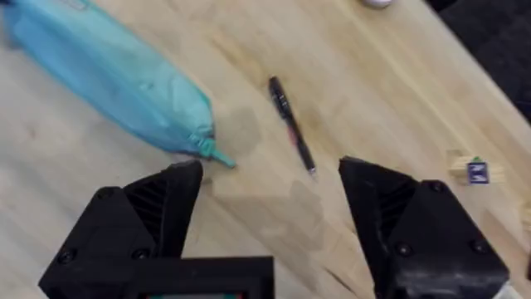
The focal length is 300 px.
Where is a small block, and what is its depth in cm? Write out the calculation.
Location: (473, 169)
Endpoints: (478, 158), (478, 183)
Size in pixels = 183 − 158 = 25 px
Actual size ≈ 3.5 cm
Depth = focal length × actual size / size in pixels = 300 × 3.5 / 25 = 42.0 cm
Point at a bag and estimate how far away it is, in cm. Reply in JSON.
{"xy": [109, 71], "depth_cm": 25.6}
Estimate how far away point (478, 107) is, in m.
0.49
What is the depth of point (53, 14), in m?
0.24
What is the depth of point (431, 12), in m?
0.49
